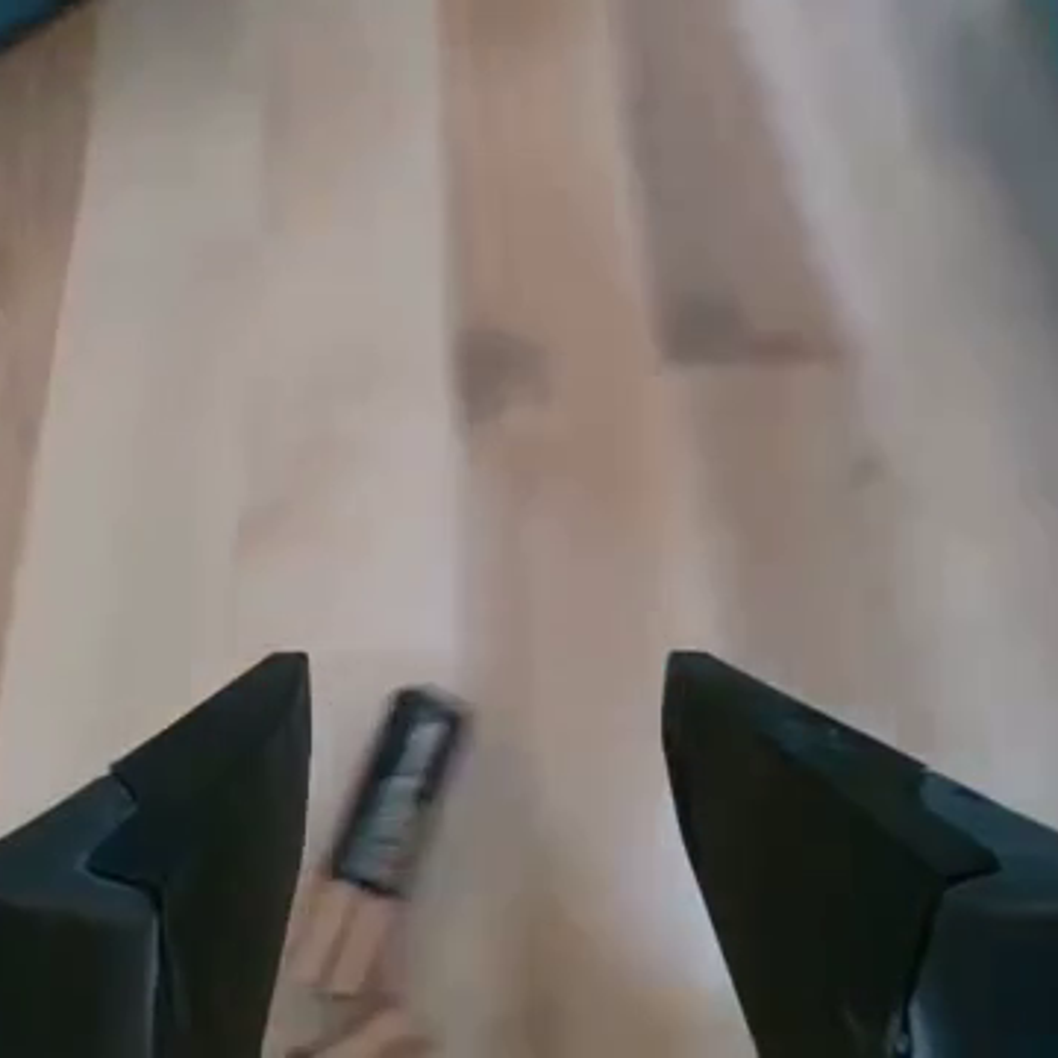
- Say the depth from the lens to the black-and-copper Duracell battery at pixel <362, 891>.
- About 15.4 cm.
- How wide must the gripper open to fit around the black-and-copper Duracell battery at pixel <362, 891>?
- 1.3 cm, roughly.
